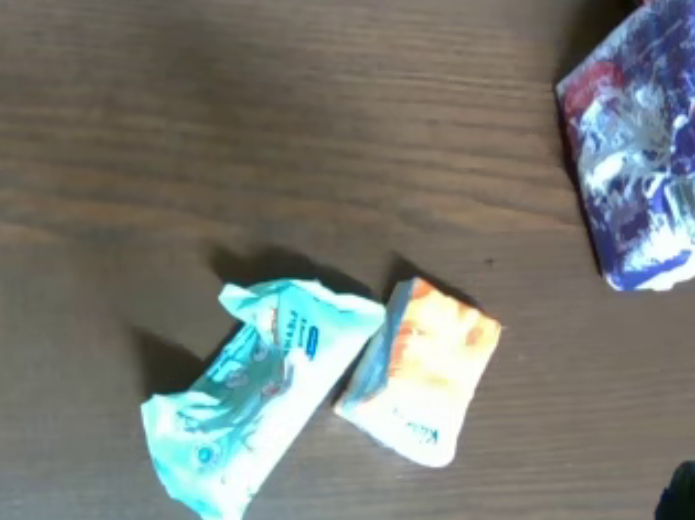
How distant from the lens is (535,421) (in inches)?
14.53

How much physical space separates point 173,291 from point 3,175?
98 millimetres

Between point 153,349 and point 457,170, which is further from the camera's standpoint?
point 457,170

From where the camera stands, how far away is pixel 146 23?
369 millimetres

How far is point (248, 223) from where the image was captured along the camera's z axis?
356 millimetres

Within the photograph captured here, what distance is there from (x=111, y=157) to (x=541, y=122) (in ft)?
0.786

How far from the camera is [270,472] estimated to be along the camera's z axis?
329mm

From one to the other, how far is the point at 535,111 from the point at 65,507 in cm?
32.0

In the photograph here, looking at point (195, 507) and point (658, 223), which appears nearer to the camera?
point (195, 507)

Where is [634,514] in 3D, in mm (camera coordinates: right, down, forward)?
(145, 129, 371)

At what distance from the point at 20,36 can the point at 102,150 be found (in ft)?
0.241

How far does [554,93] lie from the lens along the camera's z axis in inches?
16.67

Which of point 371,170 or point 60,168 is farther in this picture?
point 371,170

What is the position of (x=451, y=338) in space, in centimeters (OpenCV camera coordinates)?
(4.7, 3.6, 33.5)

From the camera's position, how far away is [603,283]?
0.400 metres

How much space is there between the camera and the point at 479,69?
41.4cm

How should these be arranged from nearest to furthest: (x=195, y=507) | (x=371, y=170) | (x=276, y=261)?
(x=195, y=507) → (x=276, y=261) → (x=371, y=170)

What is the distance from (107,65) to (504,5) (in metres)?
0.234

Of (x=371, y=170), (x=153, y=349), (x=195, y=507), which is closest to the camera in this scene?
(x=195, y=507)

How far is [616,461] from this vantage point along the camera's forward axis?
37.5 cm

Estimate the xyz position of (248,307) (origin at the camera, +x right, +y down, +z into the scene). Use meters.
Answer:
(-0.043, 0.020, 0.306)

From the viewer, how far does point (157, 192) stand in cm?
34.8

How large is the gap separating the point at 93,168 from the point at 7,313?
8.0 centimetres
